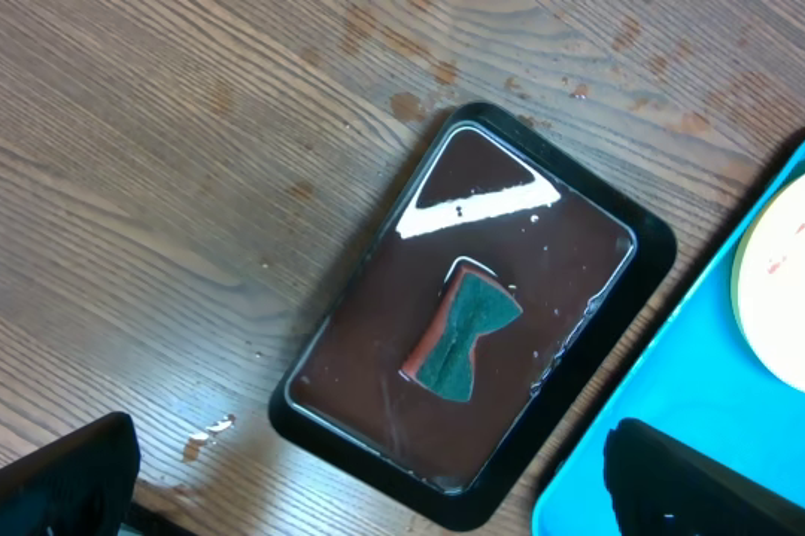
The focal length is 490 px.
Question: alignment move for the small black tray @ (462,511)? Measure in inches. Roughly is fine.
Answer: right 3; down 11

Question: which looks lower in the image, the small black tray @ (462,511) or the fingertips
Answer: The small black tray @ (462,511)

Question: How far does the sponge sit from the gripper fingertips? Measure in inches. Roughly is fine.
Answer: 11

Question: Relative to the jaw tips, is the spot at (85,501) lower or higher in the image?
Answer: Lower

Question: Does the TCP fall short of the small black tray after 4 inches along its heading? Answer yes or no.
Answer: Yes

